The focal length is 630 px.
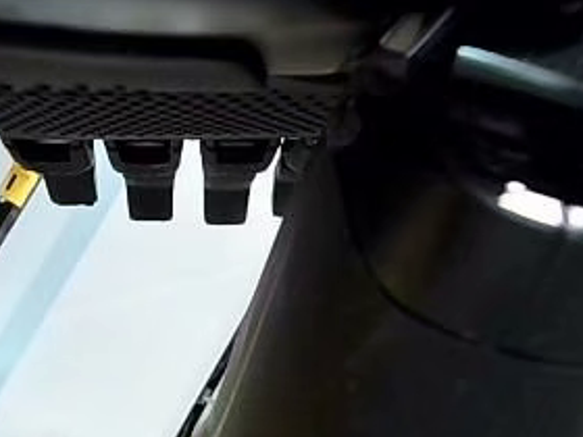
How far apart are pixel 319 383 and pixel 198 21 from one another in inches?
1.43

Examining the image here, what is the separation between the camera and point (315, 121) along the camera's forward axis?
78mm

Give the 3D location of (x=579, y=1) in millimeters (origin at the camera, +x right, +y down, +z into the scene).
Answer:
(23, -18, 56)

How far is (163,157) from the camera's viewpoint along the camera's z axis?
0.433 feet

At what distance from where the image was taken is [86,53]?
6.1cm

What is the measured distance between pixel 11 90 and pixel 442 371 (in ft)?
0.186

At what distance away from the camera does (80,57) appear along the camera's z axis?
0.061 metres

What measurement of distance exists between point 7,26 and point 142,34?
0.042ft

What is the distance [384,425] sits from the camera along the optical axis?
61mm

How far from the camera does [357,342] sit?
5.9cm

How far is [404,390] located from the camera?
59 millimetres

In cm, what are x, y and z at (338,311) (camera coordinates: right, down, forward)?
(0.4, 0.9, 5.9)

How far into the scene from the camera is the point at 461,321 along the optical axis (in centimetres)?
5.6

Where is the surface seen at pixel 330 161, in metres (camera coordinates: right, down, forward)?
(0.004, -0.005, 0.061)

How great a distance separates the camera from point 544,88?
5.4 cm
